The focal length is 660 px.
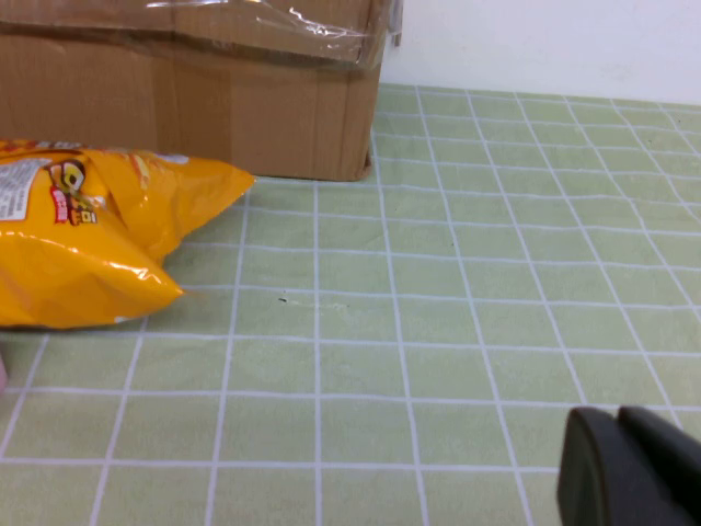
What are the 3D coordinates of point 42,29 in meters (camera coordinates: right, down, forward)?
(-0.183, -0.149, 0.400)

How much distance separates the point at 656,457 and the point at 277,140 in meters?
0.39

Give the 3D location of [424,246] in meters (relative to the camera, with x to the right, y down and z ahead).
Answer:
(0.051, -0.021, 0.441)

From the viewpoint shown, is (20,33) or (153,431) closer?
(153,431)

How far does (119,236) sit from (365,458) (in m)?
0.15

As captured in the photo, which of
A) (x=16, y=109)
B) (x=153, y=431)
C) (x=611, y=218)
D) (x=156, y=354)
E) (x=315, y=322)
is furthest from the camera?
(x=611, y=218)

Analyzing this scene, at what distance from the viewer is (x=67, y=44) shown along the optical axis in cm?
40.8

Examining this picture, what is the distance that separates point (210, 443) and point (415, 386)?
0.357ft

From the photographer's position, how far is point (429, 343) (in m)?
0.38

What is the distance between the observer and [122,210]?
320 millimetres

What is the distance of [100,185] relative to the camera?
31.3cm

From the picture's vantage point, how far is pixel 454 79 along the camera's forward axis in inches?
24.52

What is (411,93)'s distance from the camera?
1.992 feet

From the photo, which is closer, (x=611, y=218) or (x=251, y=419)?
(x=251, y=419)

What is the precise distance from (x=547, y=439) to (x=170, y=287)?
19.8cm

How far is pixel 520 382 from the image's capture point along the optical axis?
361 millimetres

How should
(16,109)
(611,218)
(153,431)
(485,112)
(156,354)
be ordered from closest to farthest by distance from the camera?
1. (153,431)
2. (156,354)
3. (16,109)
4. (611,218)
5. (485,112)

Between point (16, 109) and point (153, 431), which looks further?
point (16, 109)

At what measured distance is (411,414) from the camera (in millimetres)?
337

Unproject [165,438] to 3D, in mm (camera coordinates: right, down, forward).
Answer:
(-85, 75, 312)

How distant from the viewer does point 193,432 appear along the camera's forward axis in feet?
1.04

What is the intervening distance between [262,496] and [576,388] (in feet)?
0.59

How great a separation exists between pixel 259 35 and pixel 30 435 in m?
0.25
